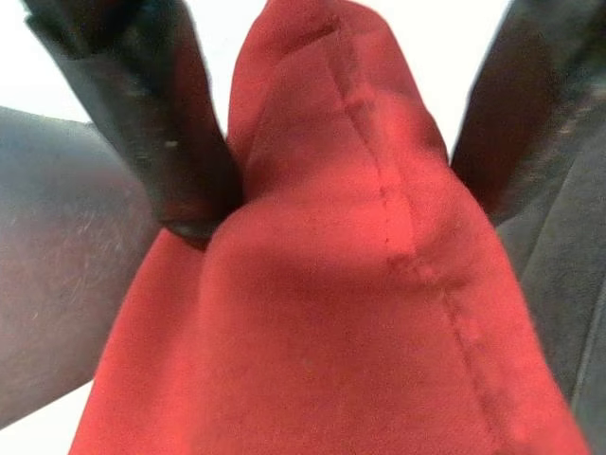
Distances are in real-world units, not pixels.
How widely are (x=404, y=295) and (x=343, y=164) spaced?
1.03 inches

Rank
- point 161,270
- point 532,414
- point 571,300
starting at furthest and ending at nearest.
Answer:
point 571,300
point 161,270
point 532,414

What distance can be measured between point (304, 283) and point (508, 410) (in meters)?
0.037

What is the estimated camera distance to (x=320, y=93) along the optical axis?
84mm

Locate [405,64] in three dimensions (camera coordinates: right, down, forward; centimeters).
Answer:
(2.6, -4.3, 9.7)

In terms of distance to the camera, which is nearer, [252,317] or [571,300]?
[252,317]

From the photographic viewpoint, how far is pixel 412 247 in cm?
6.3

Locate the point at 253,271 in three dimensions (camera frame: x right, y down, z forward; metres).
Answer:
(-0.009, 0.007, 0.063)

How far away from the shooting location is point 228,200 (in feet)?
0.229

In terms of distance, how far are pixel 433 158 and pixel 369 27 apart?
4.6 centimetres

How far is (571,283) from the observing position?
39.4cm

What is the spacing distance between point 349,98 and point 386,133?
0.013 meters

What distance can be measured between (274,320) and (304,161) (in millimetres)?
32

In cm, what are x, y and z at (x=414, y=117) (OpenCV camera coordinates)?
(2.3, -2.4, 7.8)

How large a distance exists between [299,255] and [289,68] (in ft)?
0.183

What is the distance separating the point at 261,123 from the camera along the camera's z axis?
0.090 meters

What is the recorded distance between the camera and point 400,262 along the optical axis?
6.3cm

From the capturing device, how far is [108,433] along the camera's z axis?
0.239ft

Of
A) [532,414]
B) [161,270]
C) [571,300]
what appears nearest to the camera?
[532,414]

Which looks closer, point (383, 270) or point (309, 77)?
point (383, 270)

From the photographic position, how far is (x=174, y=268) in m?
0.080

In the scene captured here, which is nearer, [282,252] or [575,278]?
[282,252]

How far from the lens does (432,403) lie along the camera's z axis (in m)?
0.056
